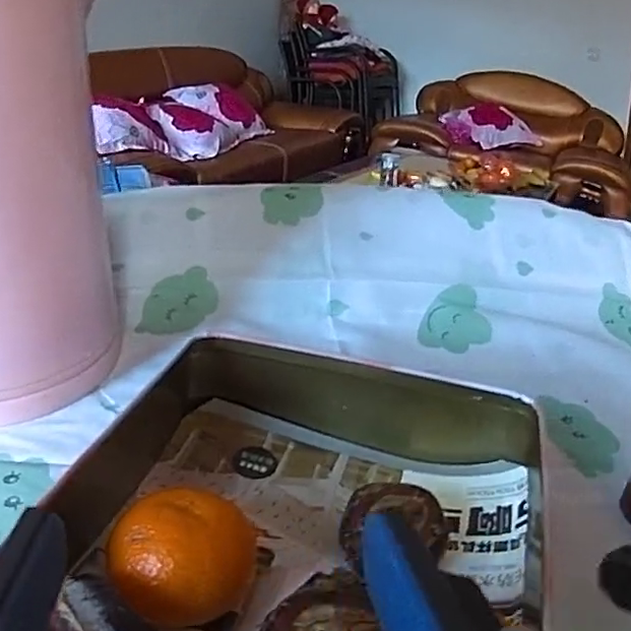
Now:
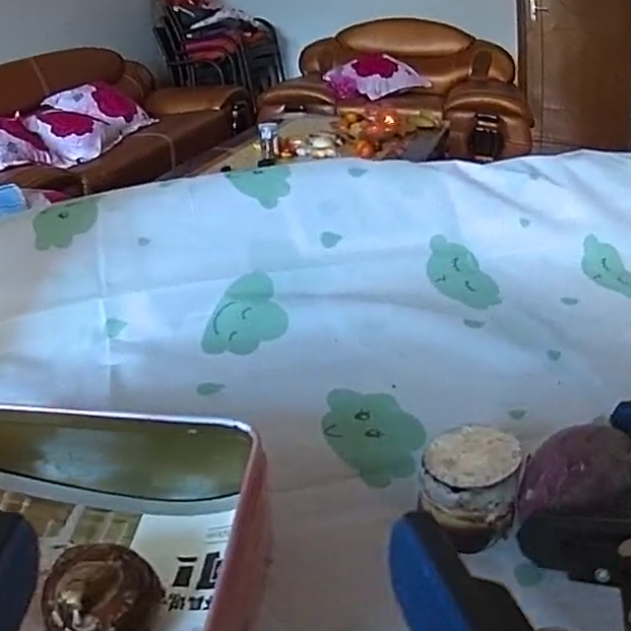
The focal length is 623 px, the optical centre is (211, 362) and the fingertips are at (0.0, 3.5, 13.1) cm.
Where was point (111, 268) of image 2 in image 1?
[335, 254]
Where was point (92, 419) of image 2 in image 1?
[384, 372]
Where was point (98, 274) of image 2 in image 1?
[323, 257]
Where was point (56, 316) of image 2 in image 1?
[281, 287]
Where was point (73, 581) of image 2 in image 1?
[384, 510]
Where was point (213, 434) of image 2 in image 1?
[494, 403]
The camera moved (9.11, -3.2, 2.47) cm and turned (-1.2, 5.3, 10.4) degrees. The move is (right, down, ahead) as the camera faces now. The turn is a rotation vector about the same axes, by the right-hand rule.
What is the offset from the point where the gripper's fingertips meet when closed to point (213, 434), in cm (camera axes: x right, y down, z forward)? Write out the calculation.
Same point in image 1: (494, 403)
Lens distortion: too large to triangulate
Depth ≈ 21.1 cm
Right of the camera = (x − centre x) × depth / focal length = (213 − 211) × 21.1 / 623 = 0.1 cm
Down from the camera = (y − centre y) × depth / focal length = (434 − 362) × 21.1 / 623 = 2.4 cm
Offset = (right, down, depth) − fingertips = (0.1, 2.4, 21.1) − (0.0, 3.5, 13.1) = (0.1, -1.1, 8.0) cm
Would closing now pinch that exact spot? no
